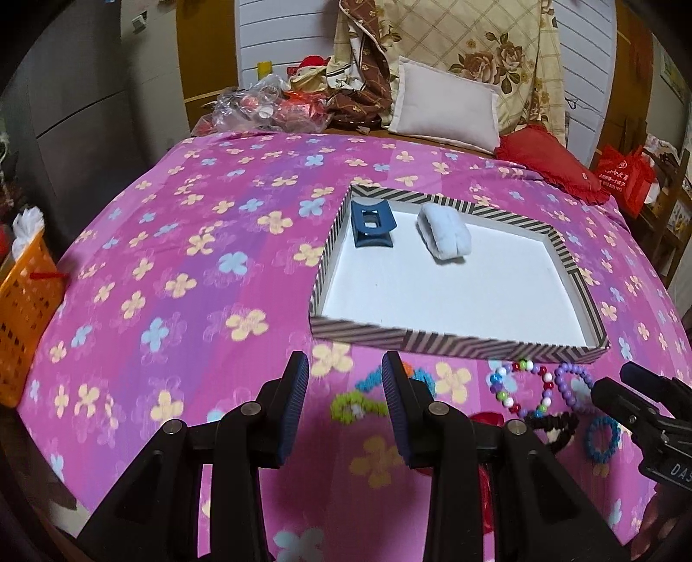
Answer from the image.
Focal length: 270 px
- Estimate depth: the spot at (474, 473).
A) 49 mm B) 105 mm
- A
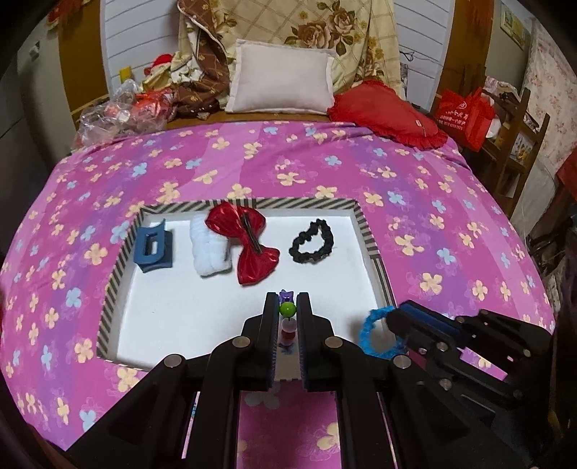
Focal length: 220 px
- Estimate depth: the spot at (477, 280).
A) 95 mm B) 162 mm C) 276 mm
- C
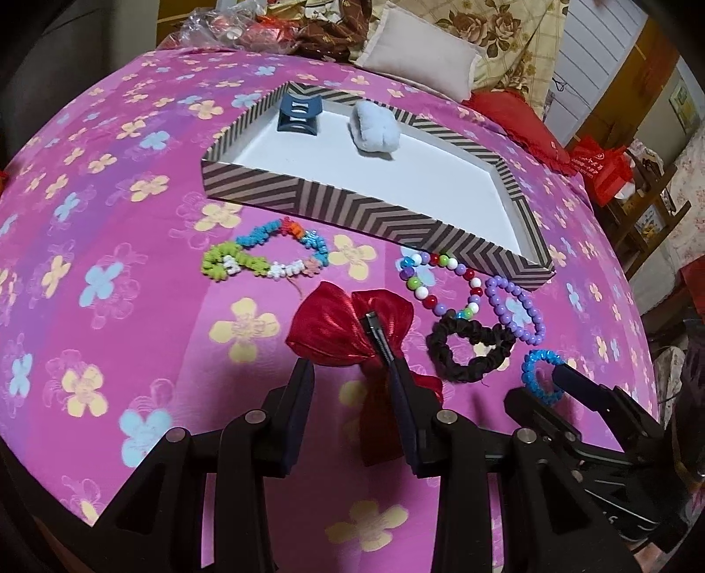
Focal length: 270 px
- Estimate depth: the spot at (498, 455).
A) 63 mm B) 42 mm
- A
